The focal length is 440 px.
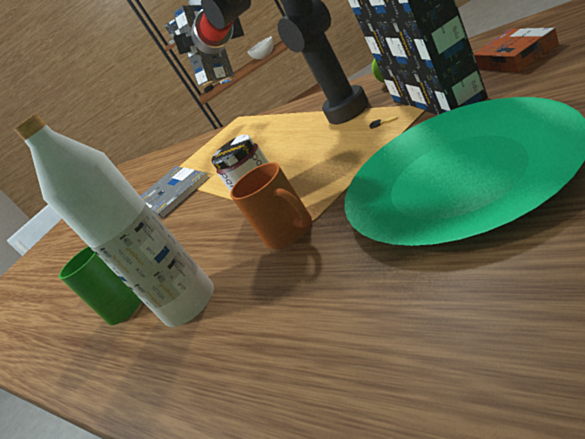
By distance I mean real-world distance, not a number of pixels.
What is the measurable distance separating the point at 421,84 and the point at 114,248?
0.479 meters

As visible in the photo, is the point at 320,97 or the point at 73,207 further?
the point at 320,97

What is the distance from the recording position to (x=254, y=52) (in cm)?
202.9

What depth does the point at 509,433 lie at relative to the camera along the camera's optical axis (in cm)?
30.2

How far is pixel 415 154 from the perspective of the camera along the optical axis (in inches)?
23.93

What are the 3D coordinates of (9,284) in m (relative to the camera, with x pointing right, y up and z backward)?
(-0.777, -0.178, -1.159)

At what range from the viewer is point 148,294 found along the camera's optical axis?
1.830 feet

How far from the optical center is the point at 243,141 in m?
0.669

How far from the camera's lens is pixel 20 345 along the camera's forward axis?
806 mm

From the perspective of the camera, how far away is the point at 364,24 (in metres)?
0.701

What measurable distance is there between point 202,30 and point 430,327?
77.6cm

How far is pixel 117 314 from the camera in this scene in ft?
2.193

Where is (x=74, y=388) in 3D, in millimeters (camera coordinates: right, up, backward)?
(-306, -236, -600)

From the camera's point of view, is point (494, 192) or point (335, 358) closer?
point (335, 358)

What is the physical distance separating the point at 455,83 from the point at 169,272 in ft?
1.488

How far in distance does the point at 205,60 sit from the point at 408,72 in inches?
22.05

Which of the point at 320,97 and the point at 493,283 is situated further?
the point at 320,97
